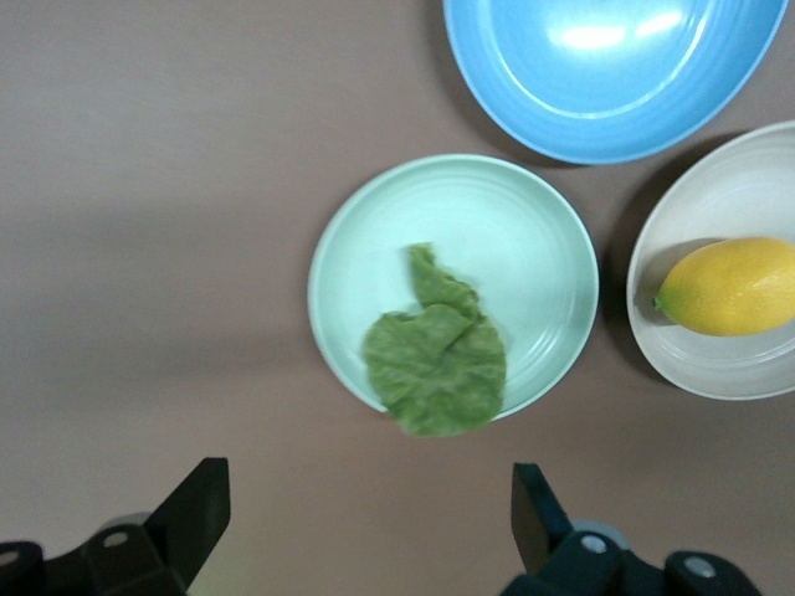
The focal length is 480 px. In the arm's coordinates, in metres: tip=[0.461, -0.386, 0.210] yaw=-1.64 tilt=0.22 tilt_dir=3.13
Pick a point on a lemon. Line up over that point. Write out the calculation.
Lemon: at (733, 288)
Where the gripper would land: (383, 304)
Gap right in the picture: about 0.219 m
Gap up in the picture: about 0.023 m
Picture right, in the arm's axes = (cos(yaw), sin(yaw)) = (cos(-1.64), sin(-1.64)) = (-0.069, -0.998)
Picture up, in the arm's axes = (-sin(yaw), cos(yaw)) = (0.998, -0.069)
Move = gap right * picture right + gap up * picture up = 0.219 * (-0.069, -0.998) + 0.023 * (0.998, -0.069) = (0.008, -0.220) m
New position = tip + move = (0.461, -0.386) + (0.008, -0.220) = (0.469, -0.606) m
Length of the move = sqrt(0.008^2 + (-0.220)^2) = 0.220 m
Lined up already (within 0.02 m)? 0.220 >= 0.02, so no
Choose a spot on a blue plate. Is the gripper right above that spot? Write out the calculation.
Blue plate: at (591, 81)
Where the gripper would land: (383, 304)
Gap right in the picture: about 0.139 m
Gap up in the picture: about 0.148 m
Picture right, in the arm's axes = (cos(yaw), sin(yaw)) = (cos(-1.64), sin(-1.64)) = (-0.069, -0.998)
Picture up, in the arm's axes = (-sin(yaw), cos(yaw)) = (0.998, -0.069)
Move = gap right * picture right + gap up * picture up = 0.139 * (-0.069, -0.998) + 0.148 * (0.998, -0.069) = (0.138, -0.149) m
New position = tip + move = (0.461, -0.386) + (0.138, -0.149) = (0.599, -0.535) m
Length of the move = sqrt(0.138^2 + (-0.149)^2) = 0.203 m
Lined up (within 0.02 m)? 0.203 >= 0.02, so no
